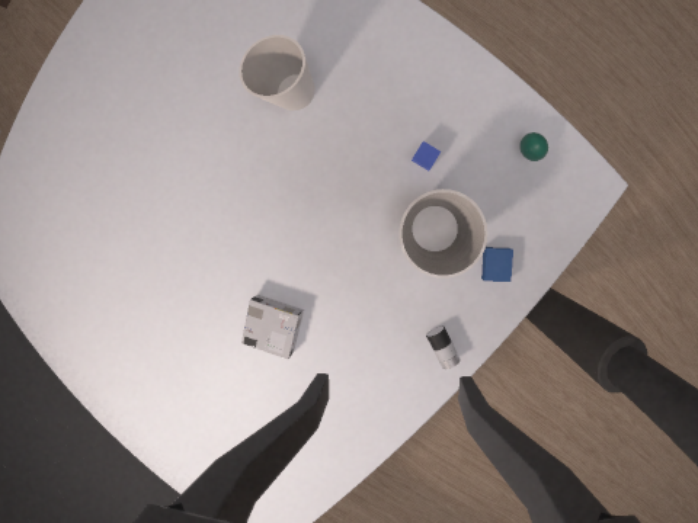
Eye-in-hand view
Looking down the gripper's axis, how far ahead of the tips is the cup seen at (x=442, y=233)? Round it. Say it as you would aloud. thirty-three centimetres
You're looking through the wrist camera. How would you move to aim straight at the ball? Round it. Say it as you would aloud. right by sixteen centimetres; up by fifteen centimetres
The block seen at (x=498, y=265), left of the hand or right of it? right
